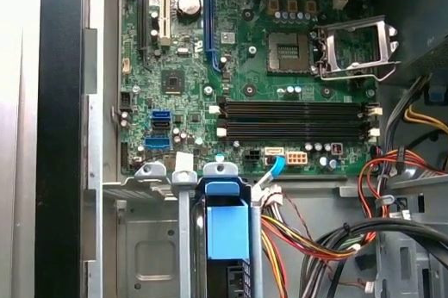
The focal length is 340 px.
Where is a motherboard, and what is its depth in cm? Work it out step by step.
Position in the image: (229, 81)
Edge pixels: (121, 77), (371, 77)
Span in pixels = 371 − 121 = 250 px
Physical span ≈ 23.7 cm
Depth = focal length × physical span / span in pixels = 340 × 23.7 / 250 = 32.2 cm
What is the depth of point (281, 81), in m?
0.327
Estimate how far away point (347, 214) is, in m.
0.335
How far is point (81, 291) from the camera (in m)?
0.148
